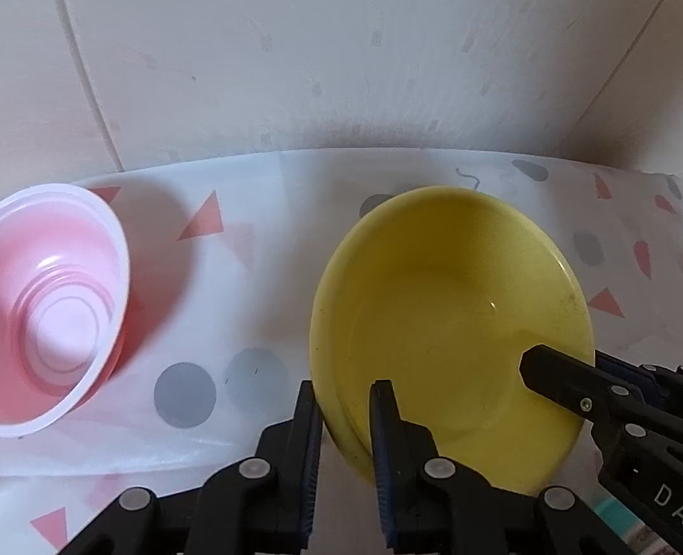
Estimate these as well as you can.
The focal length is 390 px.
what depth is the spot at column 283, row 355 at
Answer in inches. 7.0 inches.
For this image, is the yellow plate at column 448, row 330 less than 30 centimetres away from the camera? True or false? True.
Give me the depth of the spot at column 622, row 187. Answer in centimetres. 29.5 centimetres.
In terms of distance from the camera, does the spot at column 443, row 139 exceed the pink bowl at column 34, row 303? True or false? True.
